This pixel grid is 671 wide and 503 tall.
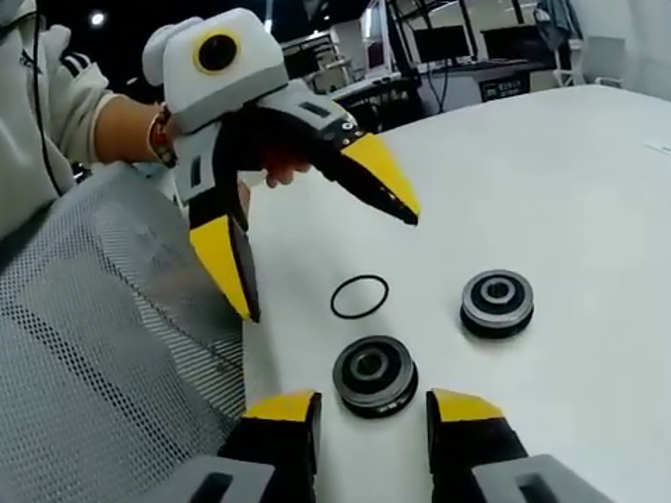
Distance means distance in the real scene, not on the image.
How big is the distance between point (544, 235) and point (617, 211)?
8.8 cm

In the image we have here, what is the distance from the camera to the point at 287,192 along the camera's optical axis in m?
0.47

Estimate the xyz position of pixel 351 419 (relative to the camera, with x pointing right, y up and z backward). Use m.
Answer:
(0.007, -0.087, -0.135)

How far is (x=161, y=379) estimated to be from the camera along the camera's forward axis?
160 mm

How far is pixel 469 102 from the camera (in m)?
1.78

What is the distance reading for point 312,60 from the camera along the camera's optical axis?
10.300 feet

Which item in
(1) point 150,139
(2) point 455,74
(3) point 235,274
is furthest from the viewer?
(2) point 455,74

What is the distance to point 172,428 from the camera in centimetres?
14.0

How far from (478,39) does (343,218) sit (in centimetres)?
428.1

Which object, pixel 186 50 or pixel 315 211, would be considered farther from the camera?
pixel 315 211

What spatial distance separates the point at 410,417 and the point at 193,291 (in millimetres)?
209

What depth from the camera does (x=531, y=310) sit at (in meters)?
0.13

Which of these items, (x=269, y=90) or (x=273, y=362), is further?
(x=273, y=362)

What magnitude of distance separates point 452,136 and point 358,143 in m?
0.39

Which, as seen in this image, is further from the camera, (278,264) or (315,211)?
(315,211)

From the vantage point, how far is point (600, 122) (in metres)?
0.33

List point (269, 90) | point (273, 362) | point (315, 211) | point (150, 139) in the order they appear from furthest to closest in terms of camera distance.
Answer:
1. point (315, 211)
2. point (150, 139)
3. point (273, 362)
4. point (269, 90)

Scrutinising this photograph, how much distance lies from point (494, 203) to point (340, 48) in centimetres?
570.3

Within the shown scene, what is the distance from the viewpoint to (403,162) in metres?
0.41

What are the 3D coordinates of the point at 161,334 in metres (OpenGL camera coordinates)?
(-0.131, -0.061, -0.187)

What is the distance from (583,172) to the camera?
0.23 metres

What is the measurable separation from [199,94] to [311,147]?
0.254 feet

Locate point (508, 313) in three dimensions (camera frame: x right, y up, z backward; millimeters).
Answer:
(88, -32, -131)
